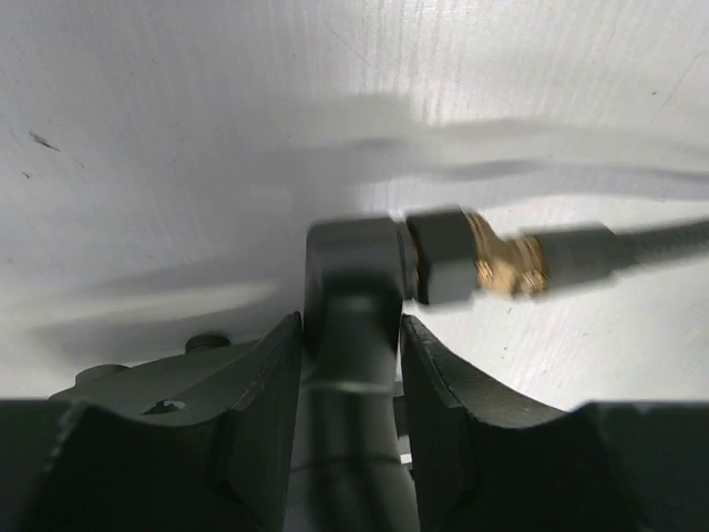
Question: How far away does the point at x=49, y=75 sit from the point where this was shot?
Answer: approx. 11.5 cm

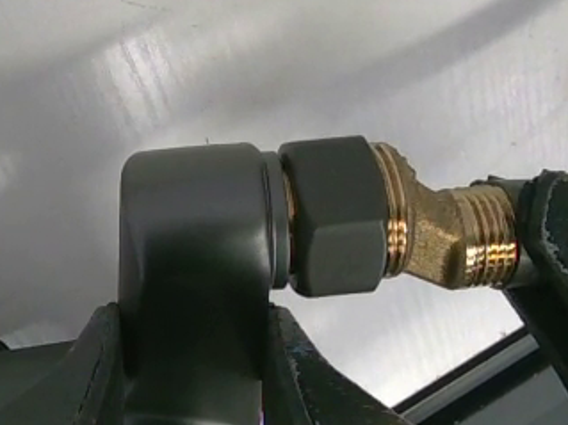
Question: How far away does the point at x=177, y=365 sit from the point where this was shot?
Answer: approx. 13.0 cm

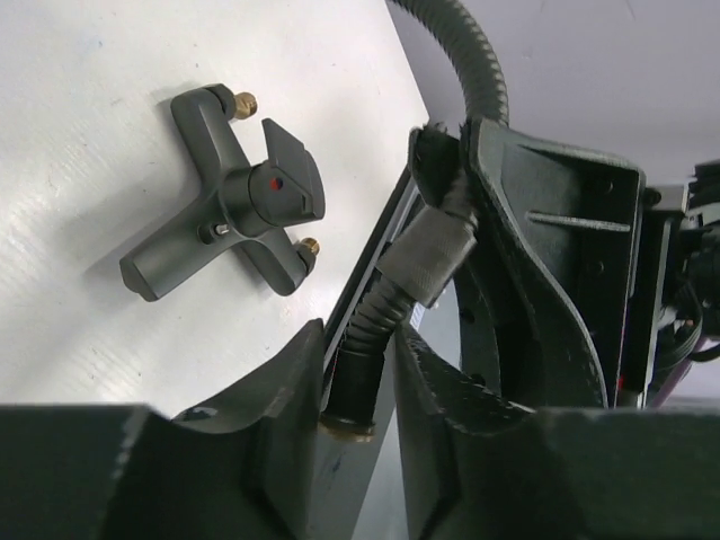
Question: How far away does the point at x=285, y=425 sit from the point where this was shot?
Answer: approx. 7.5 cm

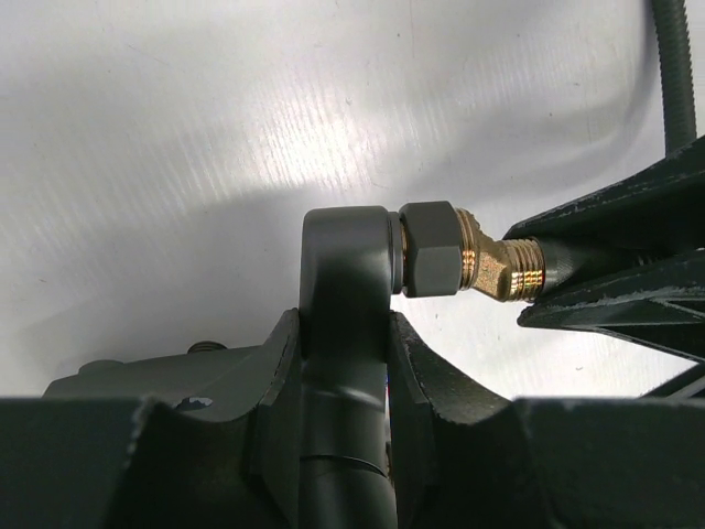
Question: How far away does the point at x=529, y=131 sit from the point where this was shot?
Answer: approx. 22.8 cm

